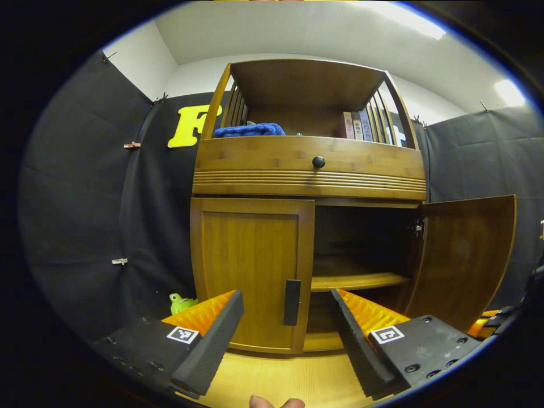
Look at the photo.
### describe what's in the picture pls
A gripper with orange and black jaws faces a brown wooden cabinet with a drawer, an open right door and an upper shelf holding books and something blue, with dark curtains around it.

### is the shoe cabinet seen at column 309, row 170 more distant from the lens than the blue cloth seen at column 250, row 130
no

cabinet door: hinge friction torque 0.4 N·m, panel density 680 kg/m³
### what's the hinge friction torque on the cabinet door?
The hinge friction torque is 0.4 N·m.

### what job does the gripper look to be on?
Opening or closing a cabinet door

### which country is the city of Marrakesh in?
Marrakesh is in Morocco.

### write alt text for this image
Fisheye view of a wooden cabinet with one lower door open and a two-jawed gripper in front of it.

